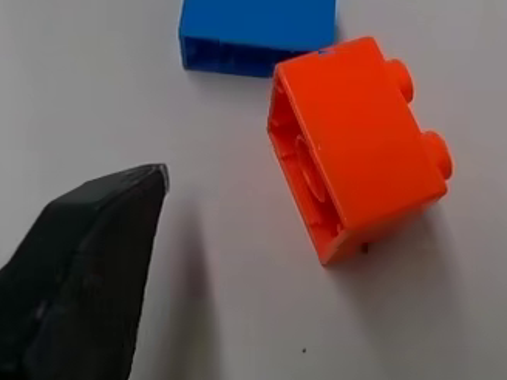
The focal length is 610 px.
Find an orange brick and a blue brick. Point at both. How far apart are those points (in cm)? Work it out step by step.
Orange brick: pixel (356, 144), depth ~ 10.2 cm
Blue brick: pixel (257, 16), depth ~ 12.7 cm
Offset in the image plane ~ 3.2 cm
Depth offset = 12.7 - 10.2 = 2.5 cm
Straight-line distance = sqrt(offset in the image plane**2 + depth offset**2) = sqrt(3.2**2 + 2.5**2) = 4.1 cm
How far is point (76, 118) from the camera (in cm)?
12.9
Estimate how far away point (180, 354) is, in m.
0.11
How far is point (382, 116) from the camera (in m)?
0.10
